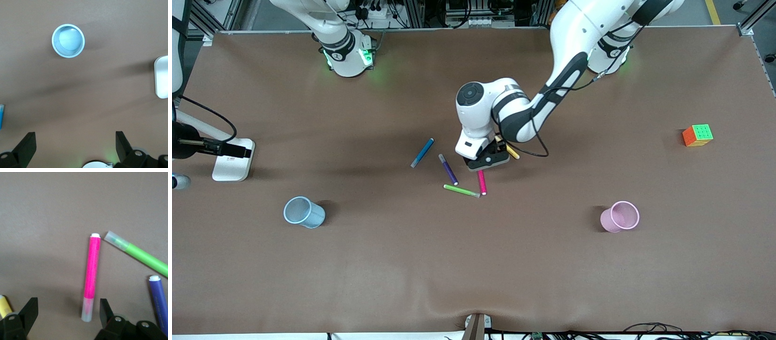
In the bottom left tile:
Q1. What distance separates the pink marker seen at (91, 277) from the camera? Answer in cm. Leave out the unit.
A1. 20.5

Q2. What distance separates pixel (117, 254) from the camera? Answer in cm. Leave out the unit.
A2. 21.3

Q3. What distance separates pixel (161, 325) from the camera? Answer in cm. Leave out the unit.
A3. 19.9

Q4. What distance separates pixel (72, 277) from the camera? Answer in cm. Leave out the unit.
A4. 21.6

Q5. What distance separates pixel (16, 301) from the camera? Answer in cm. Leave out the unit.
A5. 22.1

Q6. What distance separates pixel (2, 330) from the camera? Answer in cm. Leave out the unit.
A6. 9.9

